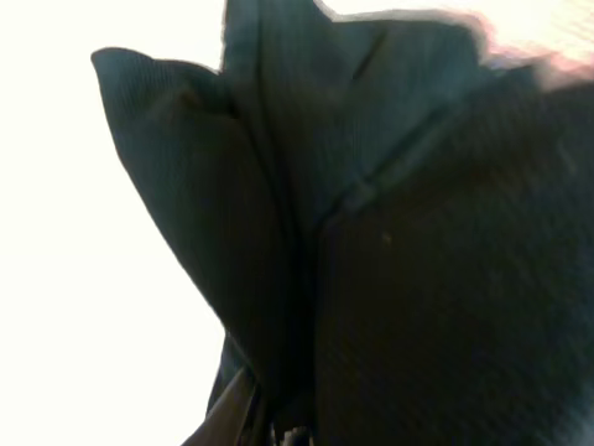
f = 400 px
From where the picture was taken, the spot at pixel 139,46 is about 17.6cm away.
Along the camera's viewing axis, the spot at pixel 30,155 is 18.1cm out.
Of the spot at pixel 66,104 and the spot at pixel 111,421, the more distant from the viewpoint is the spot at pixel 111,421.
From the look of it, the spot at pixel 55,143 is 18.1cm from the camera.
The spot at pixel 88,197 is at a depth of 18.5cm.
Measured from the camera, the spot at pixel 202,25 is 17.8cm away.
A string stretched from the spot at pixel 30,155 to the spot at pixel 55,143 would measure 1.2cm.
The spot at pixel 88,197 and the spot at pixel 139,46 are 7.1cm apart.
